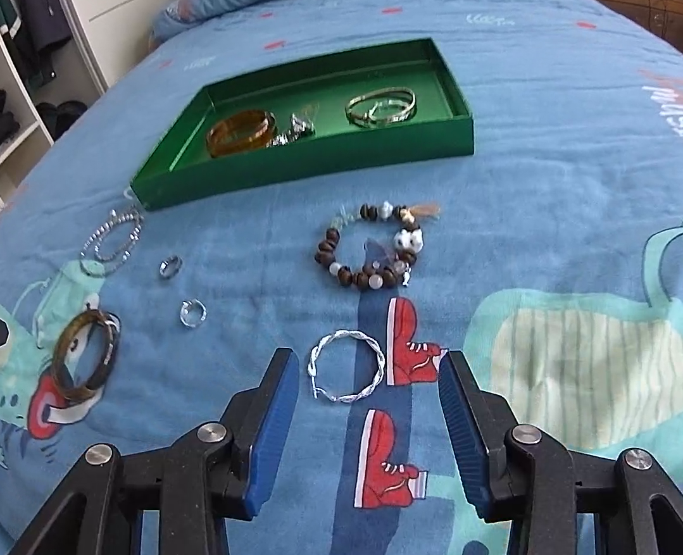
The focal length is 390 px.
Seen from the camera, the spot at (x=642, y=52) lies at a depth of 14.7 inches.
From the viewpoint of this photo, the spot at (x=516, y=454) is 2.7 inches away.
Out of the spot at (x=511, y=386) and the spot at (x=49, y=119), the one further from the camera is the spot at (x=49, y=119).
